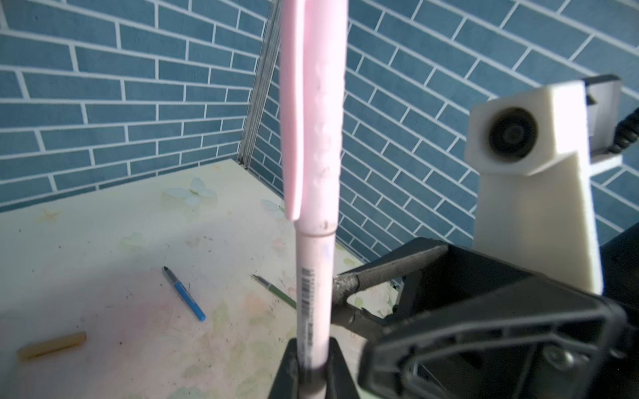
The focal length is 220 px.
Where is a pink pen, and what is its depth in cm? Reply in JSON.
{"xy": [314, 20], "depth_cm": 3.8}
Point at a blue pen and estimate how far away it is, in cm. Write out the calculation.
Position in the image: (174, 280)
Edges: (164, 266), (203, 320)
Apparent size = sqrt((203 - 164)^2 + (320 - 266)^2) = 67 px
True size ≈ 12.3 cm
Distance from the camera = focal length * true size / apparent size = 220 * 12.3 / 67 = 40.4 cm
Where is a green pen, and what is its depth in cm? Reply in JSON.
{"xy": [258, 279], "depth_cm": 47.7}
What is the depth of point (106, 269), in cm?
37.6
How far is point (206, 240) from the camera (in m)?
0.49
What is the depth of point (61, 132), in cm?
37.9
